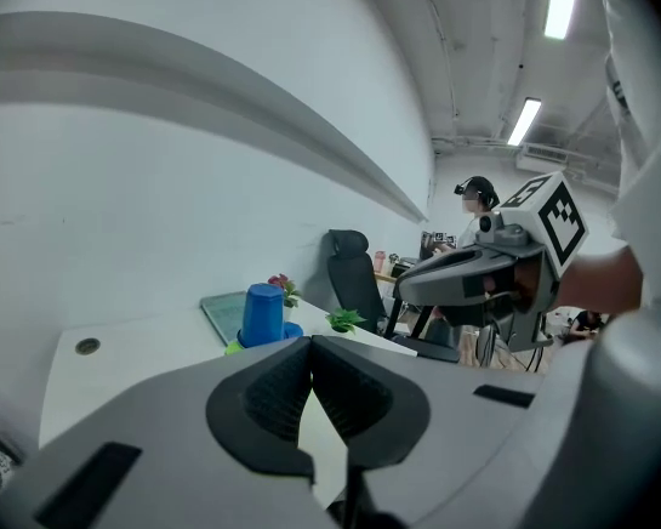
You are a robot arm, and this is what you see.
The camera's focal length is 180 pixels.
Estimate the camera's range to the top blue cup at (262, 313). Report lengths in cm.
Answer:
The top blue cup at (262, 313) appears at a camera distance of 21.8 cm.
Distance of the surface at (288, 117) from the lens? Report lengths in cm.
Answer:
The picture puts the surface at (288, 117) at a depth of 55.9 cm.
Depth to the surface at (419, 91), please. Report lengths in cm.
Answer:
The surface at (419, 91) lies at roughly 193.7 cm from the camera.
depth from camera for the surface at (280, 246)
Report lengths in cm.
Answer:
The depth at the surface at (280, 246) is 76.9 cm.
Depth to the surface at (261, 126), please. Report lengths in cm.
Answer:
The picture puts the surface at (261, 126) at a depth of 52.9 cm.
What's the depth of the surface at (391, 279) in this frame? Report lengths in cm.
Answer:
The camera sees the surface at (391, 279) at a depth of 144.8 cm.
